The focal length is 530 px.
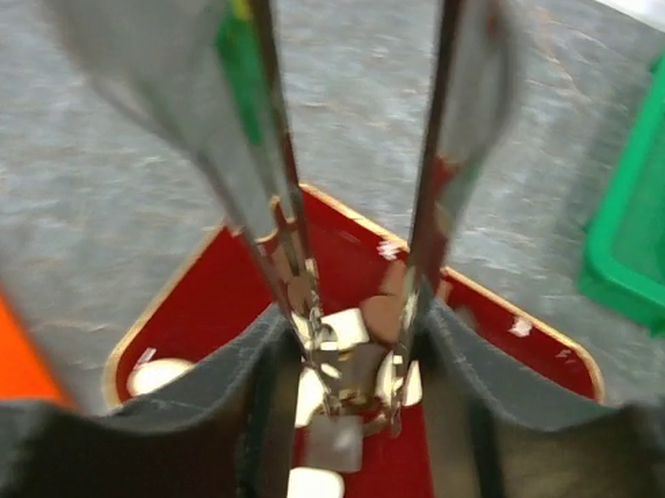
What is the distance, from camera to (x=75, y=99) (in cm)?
39.4

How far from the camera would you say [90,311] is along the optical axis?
1.093 ft

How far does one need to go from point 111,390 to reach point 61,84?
0.781 feet

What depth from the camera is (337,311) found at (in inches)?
12.64

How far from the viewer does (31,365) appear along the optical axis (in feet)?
1.055

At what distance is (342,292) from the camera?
0.326 m

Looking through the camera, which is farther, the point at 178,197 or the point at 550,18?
the point at 550,18

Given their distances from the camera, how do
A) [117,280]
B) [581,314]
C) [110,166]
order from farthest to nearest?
[110,166] > [117,280] > [581,314]

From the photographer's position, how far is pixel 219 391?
0.280 feet

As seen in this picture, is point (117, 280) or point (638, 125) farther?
point (117, 280)

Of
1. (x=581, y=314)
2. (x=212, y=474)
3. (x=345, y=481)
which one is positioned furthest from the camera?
(x=581, y=314)

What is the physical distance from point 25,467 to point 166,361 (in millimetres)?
286

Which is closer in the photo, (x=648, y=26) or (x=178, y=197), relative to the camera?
(x=178, y=197)

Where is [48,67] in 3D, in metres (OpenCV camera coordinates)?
(-0.214, -0.137, 0.407)

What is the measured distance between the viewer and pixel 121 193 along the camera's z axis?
0.363m

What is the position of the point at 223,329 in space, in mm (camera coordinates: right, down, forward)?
(-64, 47, 321)

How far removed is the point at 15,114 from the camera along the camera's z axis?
392 mm

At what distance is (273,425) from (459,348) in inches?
1.51

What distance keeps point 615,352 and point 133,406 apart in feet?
1.003

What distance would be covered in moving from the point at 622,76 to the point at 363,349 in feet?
0.950

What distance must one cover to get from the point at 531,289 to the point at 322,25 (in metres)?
0.256

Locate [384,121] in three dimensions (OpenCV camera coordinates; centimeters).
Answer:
(3.8, -9.1, 37.6)

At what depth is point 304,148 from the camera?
370mm
